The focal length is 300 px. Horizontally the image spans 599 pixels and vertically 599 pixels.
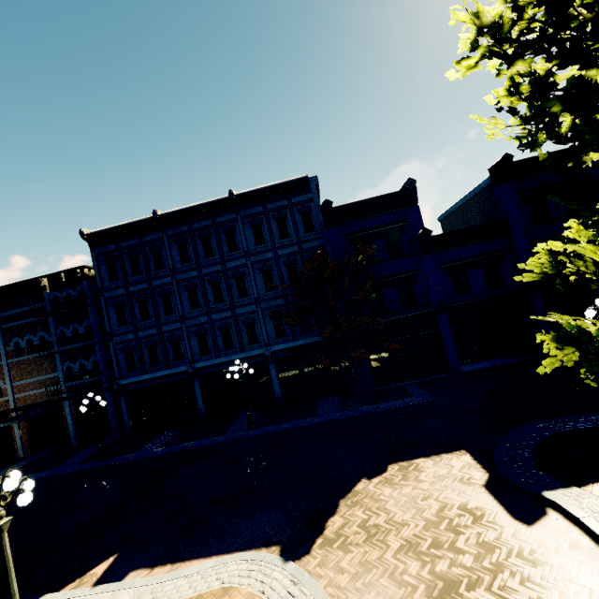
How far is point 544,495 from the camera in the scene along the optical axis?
22.7ft

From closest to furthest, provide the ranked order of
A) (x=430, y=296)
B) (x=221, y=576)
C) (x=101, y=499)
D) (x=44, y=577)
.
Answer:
(x=221, y=576) → (x=44, y=577) → (x=101, y=499) → (x=430, y=296)

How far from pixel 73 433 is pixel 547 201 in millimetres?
33398

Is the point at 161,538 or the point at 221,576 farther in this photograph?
the point at 161,538

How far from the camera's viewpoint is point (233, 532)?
27.2 feet

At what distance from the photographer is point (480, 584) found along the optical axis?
541cm

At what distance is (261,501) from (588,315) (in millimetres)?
11812

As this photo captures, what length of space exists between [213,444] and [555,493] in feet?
43.4

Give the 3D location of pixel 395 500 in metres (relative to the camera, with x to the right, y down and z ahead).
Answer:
(2.59, 5.43, 8.09)

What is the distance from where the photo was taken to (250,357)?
18.5 metres

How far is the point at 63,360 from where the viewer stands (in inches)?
821

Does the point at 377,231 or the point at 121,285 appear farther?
the point at 121,285

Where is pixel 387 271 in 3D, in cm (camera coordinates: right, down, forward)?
(528, -165, 1788)

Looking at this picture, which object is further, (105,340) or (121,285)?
(105,340)

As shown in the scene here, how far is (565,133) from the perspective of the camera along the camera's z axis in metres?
5.38

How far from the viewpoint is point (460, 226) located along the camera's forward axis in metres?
23.1

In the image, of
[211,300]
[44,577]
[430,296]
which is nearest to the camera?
[44,577]

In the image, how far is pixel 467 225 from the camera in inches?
866

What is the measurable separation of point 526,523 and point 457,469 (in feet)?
7.78

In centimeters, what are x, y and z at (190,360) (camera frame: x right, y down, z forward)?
(-691, 388, 1897)

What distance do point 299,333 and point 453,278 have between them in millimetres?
9767

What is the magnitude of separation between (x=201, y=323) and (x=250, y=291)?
369 centimetres

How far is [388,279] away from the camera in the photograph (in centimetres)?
1769
